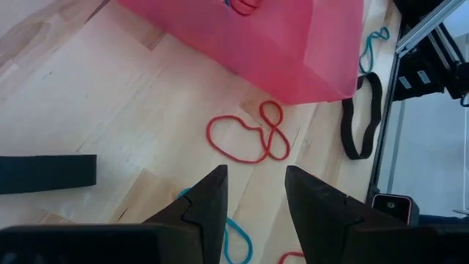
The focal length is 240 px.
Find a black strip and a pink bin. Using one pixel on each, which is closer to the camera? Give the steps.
Black strip: pixel (31, 174), depth ≈ 12.4 cm
Pink bin: pixel (313, 72), depth ≈ 18.9 cm
Depths: 12.4 < 18.9
Closer to the camera: black strip
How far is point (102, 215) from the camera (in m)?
0.155
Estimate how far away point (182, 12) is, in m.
0.168
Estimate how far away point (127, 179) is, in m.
0.166
